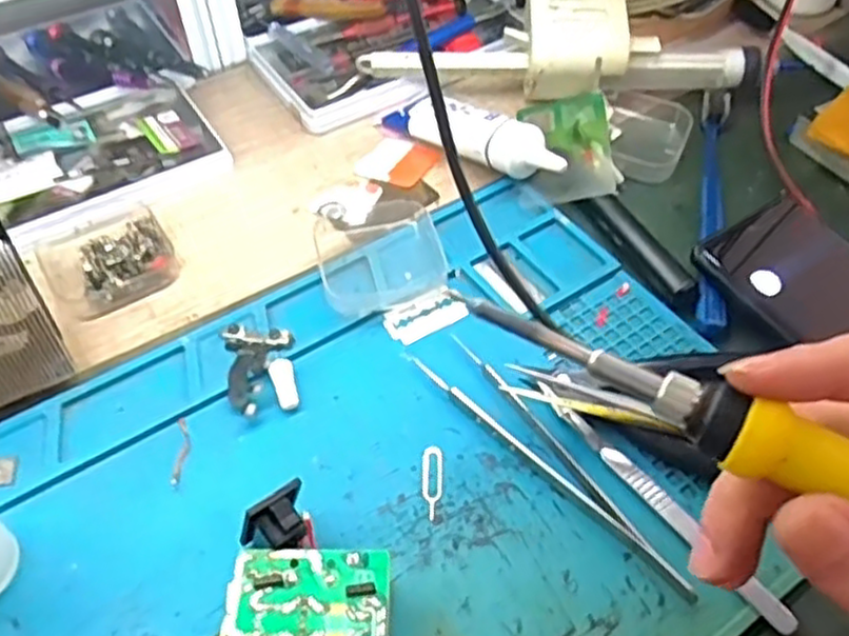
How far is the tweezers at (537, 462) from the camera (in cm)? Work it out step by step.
Edges: (415, 355), (695, 593)
True size parallel to the image plane ≈ 15.7 cm
Size in pixels = √((695 - 415)² + (593 - 355)²) = 367 px
Focal length ≈ 770 px
Depth = focal length × true size / size in pixels = 770 × 15.7 / 367 = 32.9 cm
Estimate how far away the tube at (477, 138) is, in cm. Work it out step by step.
Edges: (408, 110), (567, 166)
True size parallel to the image plane ≈ 9.8 cm
Size in pixels = √((567 - 408)² + (166 - 110)²) = 169 px
Depth = focal length × true size / size in pixels = 770 × 9.8 / 169 = 44.7 cm
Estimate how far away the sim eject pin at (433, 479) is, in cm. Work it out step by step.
Edges: (432, 445), (432, 522)
True size parallel to the image plane ≈ 3.3 cm
Size in pixels = 522 - 445 = 77 px
Depth = focal length × true size / size in pixels = 770 × 3.3 / 77 = 33.0 cm
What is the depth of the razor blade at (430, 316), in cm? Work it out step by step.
Edges: (390, 336), (462, 302)
True size parallel to the image plane ≈ 4.0 cm
Size in pixels = √((462 - 390)² + (336 - 302)²) = 80 px
Depth = focal length × true size / size in pixels = 770 × 4.0 / 80 = 38.5 cm
